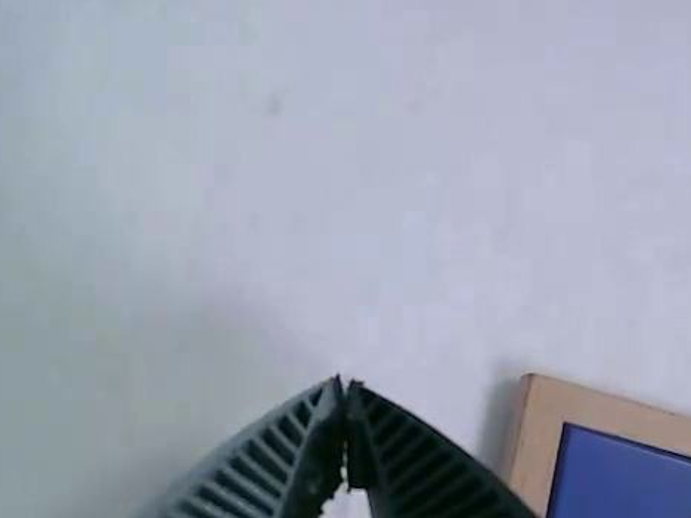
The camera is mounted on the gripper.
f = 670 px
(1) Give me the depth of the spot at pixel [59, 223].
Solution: From the lens, the spot at pixel [59, 223] is about 15.8 cm away.
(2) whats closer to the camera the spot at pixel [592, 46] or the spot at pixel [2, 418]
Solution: The nearer to the camera, of the spot at pixel [592, 46] and the spot at pixel [2, 418], is the spot at pixel [2, 418].
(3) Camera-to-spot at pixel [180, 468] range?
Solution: The spot at pixel [180, 468] sits 15.1 cm from the camera.
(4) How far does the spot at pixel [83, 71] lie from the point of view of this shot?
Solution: From the lens, the spot at pixel [83, 71] is about 16.5 cm away.
